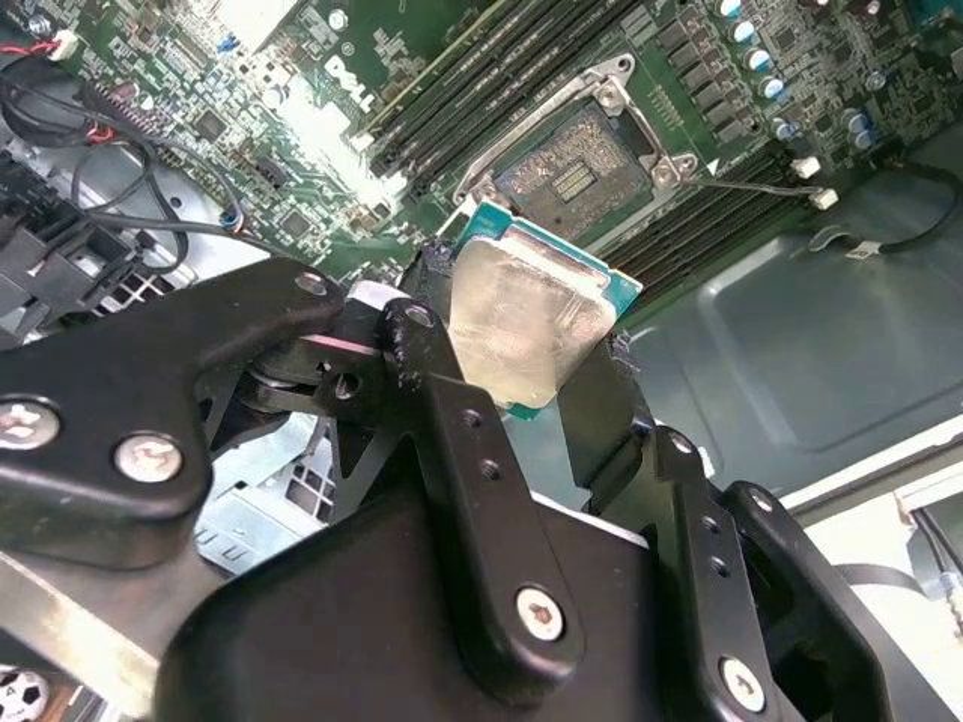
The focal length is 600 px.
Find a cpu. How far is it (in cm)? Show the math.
Location: (530, 307)
Edges: (450, 276), (587, 354)
Size in the image = √((587 - 450)² + (354 - 276)²) = 158 px
True size ≈ 4.0 cm
Distance = focal length · true size / size in the image = 600 · 4.0 / 158 = 15.2 cm
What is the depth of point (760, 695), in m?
0.066
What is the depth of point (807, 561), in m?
0.099
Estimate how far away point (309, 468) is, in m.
0.341
